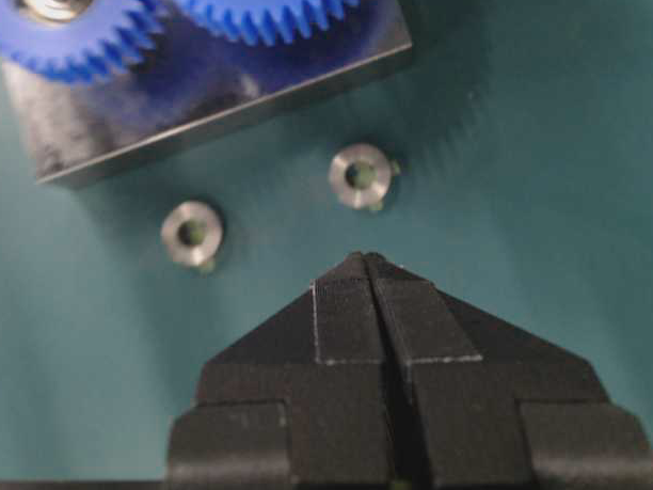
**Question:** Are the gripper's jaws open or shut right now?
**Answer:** The gripper is closed, or very nearly so, with its fingertips together.

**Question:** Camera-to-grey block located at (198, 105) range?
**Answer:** Maybe 25.7 cm.

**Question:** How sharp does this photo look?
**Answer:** It looks somewhat soft and blurry.

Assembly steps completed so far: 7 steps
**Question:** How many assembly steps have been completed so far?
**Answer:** 7 steps have been completed so far.

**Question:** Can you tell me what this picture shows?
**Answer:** A dark gripper points toward two small silver rings on a green surface, near a metal block with blue gears on it.

